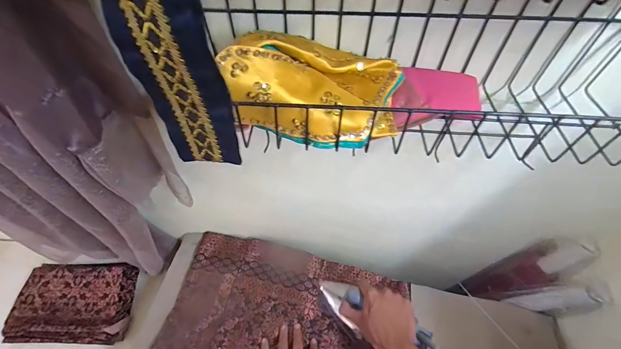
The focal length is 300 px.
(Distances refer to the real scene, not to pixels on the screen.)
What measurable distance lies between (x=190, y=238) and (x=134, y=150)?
31.8cm

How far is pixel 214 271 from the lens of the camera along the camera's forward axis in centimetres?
65.4

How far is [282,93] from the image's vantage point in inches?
9.21

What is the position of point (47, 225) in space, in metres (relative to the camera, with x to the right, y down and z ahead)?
(-0.544, 0.105, 0.610)

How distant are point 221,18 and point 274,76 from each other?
0.112 metres

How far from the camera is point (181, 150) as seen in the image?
239 mm

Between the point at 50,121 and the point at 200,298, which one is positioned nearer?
the point at 50,121

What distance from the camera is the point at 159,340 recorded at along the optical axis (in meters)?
0.565

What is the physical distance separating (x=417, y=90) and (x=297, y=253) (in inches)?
18.90

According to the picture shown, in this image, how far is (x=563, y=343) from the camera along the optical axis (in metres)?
0.596

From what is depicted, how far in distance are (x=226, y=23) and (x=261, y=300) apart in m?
0.528

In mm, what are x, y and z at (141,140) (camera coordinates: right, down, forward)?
(-251, -51, 439)

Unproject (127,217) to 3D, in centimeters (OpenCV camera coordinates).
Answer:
(-32.7, 7.6, 52.9)

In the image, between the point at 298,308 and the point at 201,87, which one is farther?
the point at 298,308

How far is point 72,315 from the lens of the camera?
27.49 inches

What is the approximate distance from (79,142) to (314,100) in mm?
301

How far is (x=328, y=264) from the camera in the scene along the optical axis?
672 millimetres

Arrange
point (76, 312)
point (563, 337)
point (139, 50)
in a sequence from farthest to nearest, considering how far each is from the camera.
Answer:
point (76, 312)
point (563, 337)
point (139, 50)

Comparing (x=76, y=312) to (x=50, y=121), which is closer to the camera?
(x=50, y=121)

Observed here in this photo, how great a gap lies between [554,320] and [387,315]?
0.409 meters

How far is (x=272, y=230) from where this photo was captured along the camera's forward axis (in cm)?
56.8

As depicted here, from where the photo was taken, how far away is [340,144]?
26.2 centimetres

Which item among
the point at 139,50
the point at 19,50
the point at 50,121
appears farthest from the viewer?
the point at 50,121
